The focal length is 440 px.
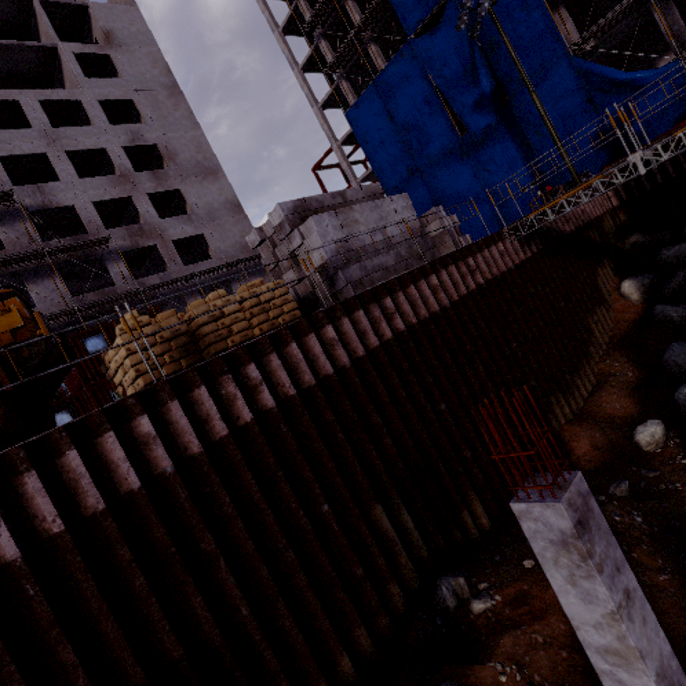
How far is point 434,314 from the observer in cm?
1139

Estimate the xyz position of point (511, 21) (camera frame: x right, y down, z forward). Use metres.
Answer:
(10.33, -19.73, 27.02)

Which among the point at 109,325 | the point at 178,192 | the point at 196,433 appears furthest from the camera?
the point at 178,192

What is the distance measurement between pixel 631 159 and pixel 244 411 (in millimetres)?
11738

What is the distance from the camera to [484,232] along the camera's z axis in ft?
109

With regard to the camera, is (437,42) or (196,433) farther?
(437,42)

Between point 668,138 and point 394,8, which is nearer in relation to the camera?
point 668,138

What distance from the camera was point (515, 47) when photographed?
2738 cm

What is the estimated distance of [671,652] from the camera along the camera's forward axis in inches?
192

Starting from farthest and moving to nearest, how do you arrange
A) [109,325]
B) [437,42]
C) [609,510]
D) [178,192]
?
1. [178,192]
2. [437,42]
3. [109,325]
4. [609,510]

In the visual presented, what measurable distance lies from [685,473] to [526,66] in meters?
26.9

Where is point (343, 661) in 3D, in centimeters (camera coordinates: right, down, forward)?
(1, 525, 727)

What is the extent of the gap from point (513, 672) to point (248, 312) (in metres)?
7.64

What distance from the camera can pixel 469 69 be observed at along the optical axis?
96.6 feet

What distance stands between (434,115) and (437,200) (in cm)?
604

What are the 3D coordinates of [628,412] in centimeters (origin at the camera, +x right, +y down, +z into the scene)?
(863, 209, 1334)

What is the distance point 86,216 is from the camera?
1193 inches

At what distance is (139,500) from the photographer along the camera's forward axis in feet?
20.4

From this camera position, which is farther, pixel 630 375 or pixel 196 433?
pixel 630 375

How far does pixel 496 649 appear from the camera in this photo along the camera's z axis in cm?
666

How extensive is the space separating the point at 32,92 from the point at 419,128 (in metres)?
27.7

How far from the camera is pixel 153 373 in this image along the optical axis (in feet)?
23.5

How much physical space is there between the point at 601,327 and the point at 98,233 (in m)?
30.9
